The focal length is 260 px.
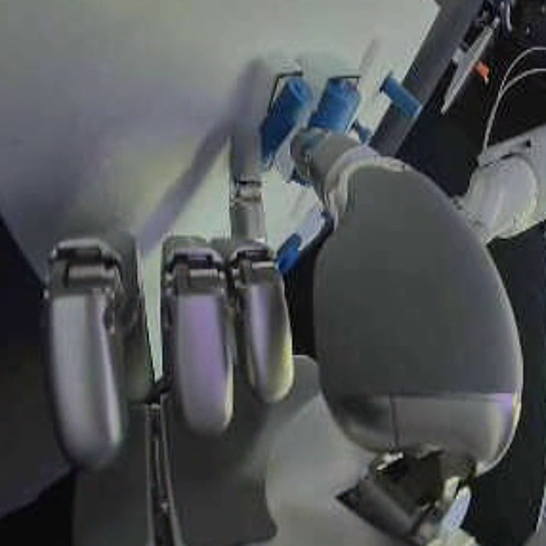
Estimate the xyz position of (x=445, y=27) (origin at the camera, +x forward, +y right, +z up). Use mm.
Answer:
(250, 259, 283)

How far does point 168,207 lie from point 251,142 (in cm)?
5.0

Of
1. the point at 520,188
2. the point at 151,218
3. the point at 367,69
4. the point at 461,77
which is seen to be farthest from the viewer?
the point at 461,77

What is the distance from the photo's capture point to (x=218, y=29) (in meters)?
0.074

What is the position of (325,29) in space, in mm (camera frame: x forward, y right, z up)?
(109, 27, 103)

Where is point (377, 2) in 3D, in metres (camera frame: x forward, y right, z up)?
(0.117, 0.067, 0.138)

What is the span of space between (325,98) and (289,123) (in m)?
0.030

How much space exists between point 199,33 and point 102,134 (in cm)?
4.4

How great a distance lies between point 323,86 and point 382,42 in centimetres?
10.1

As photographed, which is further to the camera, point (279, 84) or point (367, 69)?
point (367, 69)

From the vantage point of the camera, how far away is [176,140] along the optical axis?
9.9 centimetres

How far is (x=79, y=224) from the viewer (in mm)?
88

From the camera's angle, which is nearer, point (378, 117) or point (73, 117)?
point (73, 117)

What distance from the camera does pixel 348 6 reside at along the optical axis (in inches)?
4.15

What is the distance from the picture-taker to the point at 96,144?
0.237 ft

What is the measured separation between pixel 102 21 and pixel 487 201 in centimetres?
41.0

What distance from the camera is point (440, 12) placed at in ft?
0.652

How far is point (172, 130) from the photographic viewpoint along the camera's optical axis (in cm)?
9.4

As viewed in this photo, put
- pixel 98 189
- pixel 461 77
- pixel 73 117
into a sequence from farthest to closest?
pixel 461 77, pixel 98 189, pixel 73 117

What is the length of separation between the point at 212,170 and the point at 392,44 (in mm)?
182

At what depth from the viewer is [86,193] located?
0.082 metres

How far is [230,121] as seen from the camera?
0.113 meters

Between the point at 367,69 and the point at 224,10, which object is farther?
the point at 367,69
